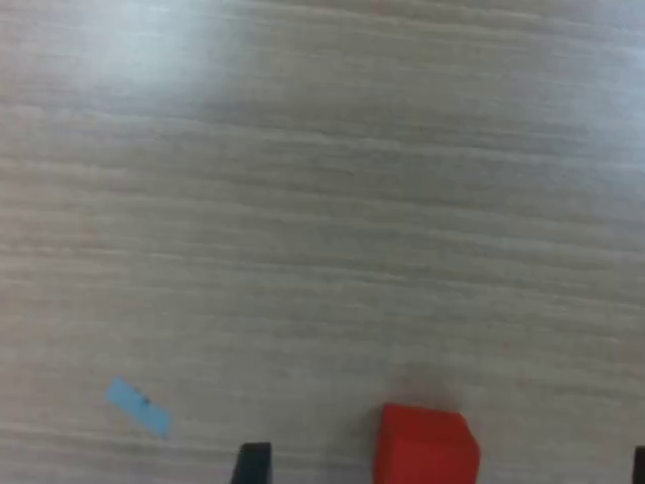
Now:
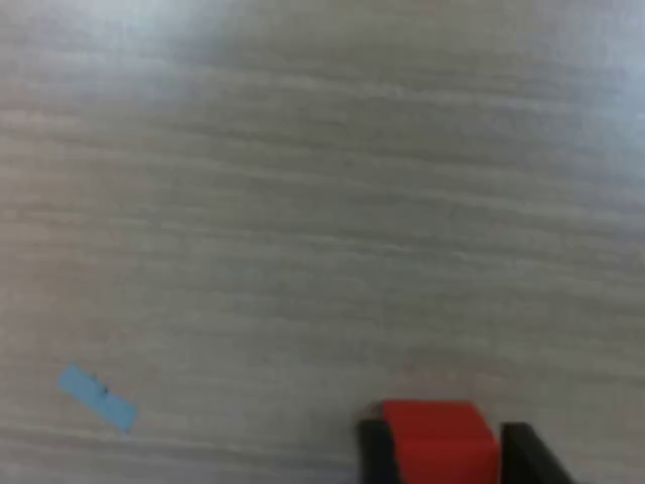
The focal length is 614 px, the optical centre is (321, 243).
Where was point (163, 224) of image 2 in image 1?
[194, 258]
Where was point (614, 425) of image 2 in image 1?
[585, 431]
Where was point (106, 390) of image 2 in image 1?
[145, 399]
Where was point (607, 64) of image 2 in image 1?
[582, 120]
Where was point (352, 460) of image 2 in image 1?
[357, 459]
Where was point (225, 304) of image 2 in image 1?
[247, 326]
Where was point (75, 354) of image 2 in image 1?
[118, 368]
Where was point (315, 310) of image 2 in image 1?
[326, 331]
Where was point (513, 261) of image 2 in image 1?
[498, 290]
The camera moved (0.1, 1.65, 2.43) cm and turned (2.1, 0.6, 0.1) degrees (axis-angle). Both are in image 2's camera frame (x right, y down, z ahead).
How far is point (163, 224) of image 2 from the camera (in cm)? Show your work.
In image 1: (194, 258)
Lens distortion: small
Corrected for the turn = (194, 258) rotated by (-2.1, -0.6, -0.1) degrees = (187, 281)
Parallax in y = 281 - 224 = 57 px
Pixels from centre = 281 - 243 = 38 px
Depth = (focal length * move down - pixels from centre * move ahead) / parallax = (614 * 1.65 - 38 * 2.43) / 57 = (1013.1 - 92.34) / 57 = 920.76 / 57 = 16.2 cm
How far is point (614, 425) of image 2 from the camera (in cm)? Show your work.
In image 1: (585, 431)
Lens distortion: small
Corrected for the turn = (585, 431) rotated by (-2.1, -0.6, -0.1) degrees = (581, 455)
Parallax in x = 581 - 614 = -33 px
Pixels from centre = 581 - 321 = 260 px
Depth = (focal length * move right - pixels from centre * move ahead) / parallax = (614 * 0.1 - 260 * 2.43) / (-33) = (61.4 - 631.8) / (-33) = -570.4 / (-33) = 17.3 cm
